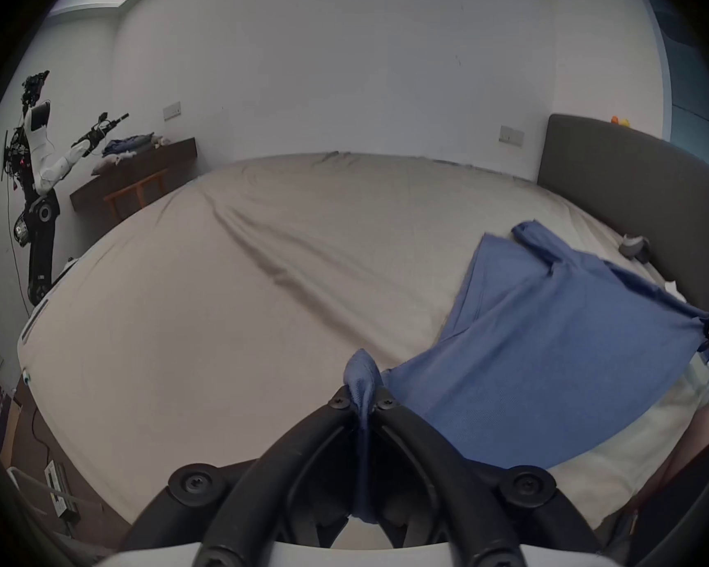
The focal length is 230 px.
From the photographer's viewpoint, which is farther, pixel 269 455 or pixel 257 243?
pixel 257 243

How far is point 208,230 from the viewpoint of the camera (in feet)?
1.400

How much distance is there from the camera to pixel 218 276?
30.4 centimetres

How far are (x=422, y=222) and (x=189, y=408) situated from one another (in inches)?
18.50

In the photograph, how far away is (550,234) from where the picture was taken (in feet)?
1.306

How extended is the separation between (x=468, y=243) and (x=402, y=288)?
19.3 centimetres

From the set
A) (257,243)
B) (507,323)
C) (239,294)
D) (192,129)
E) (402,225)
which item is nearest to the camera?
(507,323)

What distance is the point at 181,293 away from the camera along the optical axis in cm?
27.4

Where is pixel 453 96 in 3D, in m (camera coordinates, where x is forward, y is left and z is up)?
(0.942, -0.537, 1.034)

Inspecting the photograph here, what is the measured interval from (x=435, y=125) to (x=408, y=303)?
1.271 meters

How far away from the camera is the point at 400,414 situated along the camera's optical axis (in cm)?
7.8

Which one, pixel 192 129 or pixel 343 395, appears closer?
pixel 343 395

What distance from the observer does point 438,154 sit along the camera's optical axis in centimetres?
117.1

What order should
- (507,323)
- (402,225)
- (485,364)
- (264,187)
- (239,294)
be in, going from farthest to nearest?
1. (264,187)
2. (402,225)
3. (239,294)
4. (507,323)
5. (485,364)

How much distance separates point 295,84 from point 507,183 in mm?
1234

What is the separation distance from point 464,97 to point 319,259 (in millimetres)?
1338

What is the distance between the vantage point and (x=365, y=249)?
0.361 m

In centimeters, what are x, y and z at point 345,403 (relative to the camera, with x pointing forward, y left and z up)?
(8.8, 0.4, -4.9)

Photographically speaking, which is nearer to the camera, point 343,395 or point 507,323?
point 343,395

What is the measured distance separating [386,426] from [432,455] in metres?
0.022

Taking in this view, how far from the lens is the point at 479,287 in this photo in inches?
10.60

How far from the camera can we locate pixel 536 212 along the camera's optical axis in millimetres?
590

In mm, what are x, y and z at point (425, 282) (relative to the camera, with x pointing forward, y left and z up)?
(296, -92, 1)
